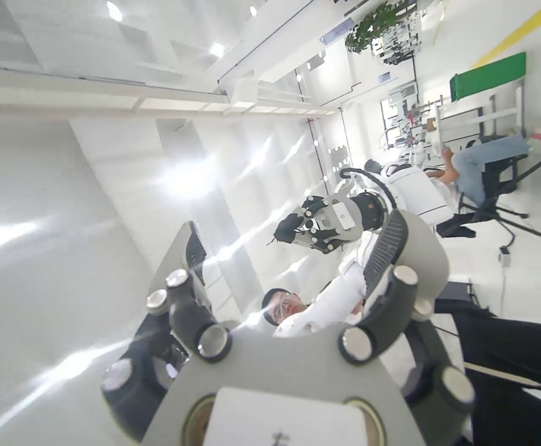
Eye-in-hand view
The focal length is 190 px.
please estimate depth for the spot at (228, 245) About 8.5 m
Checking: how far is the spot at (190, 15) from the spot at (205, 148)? About 5.5 m
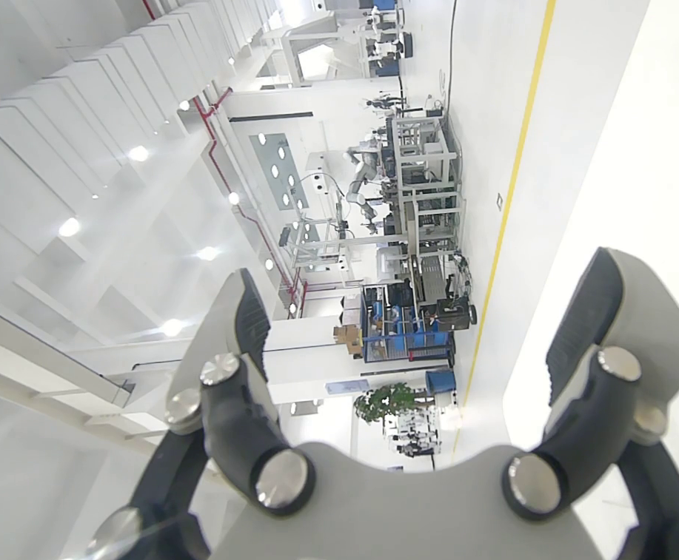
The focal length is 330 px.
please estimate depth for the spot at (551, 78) About 1.5 m
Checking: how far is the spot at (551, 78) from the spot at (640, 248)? About 1.8 m
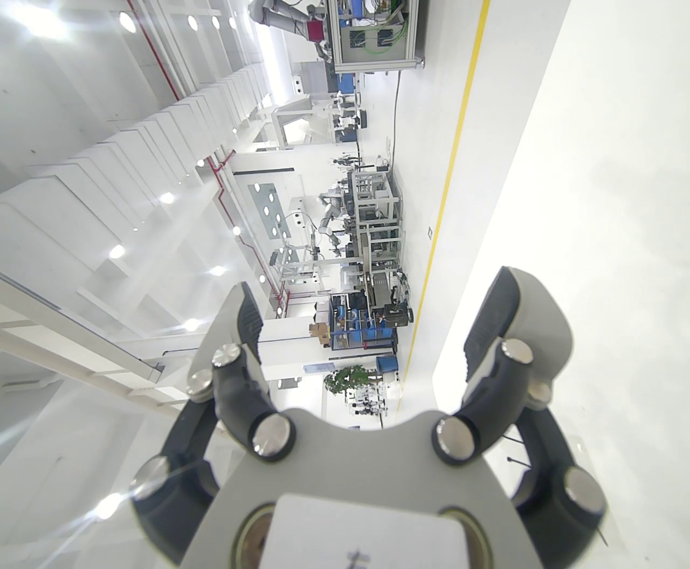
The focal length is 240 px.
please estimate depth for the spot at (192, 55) About 10.1 m
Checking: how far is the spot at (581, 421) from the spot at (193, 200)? About 13.7 m
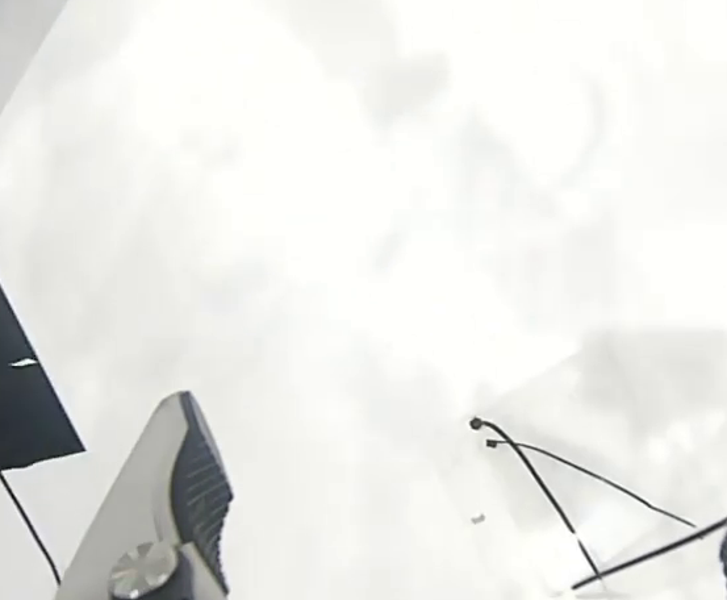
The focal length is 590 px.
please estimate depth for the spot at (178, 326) About 0.4 m
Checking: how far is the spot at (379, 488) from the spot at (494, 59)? About 0.2 m
